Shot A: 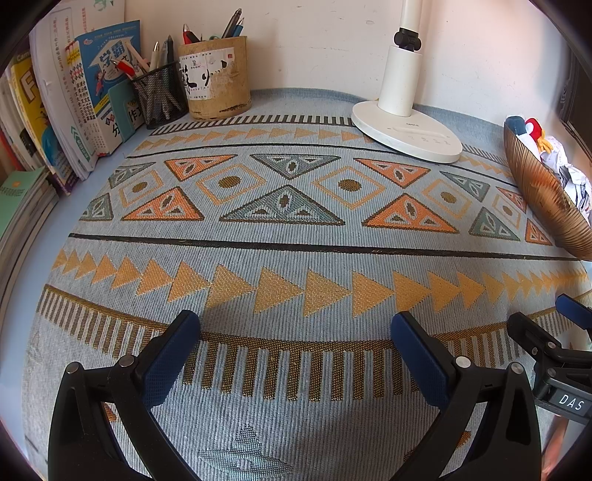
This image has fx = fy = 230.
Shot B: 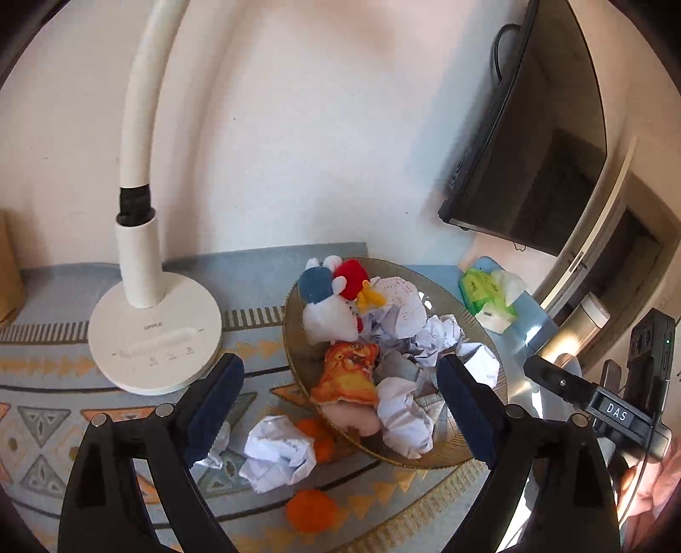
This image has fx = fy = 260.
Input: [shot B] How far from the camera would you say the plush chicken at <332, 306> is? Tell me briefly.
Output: 24.5cm or so.
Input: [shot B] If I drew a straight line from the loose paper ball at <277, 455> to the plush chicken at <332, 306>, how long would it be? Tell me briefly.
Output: Just about 14.2cm.
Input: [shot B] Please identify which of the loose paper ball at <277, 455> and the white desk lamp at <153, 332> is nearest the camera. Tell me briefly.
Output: Looks like the loose paper ball.
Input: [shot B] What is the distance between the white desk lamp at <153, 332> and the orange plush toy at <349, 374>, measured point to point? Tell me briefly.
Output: I get 19.7cm.
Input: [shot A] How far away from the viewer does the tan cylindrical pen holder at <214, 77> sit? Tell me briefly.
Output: Depth: 21.8cm.
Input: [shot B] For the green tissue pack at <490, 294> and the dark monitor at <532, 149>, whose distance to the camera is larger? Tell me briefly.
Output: It's the green tissue pack.
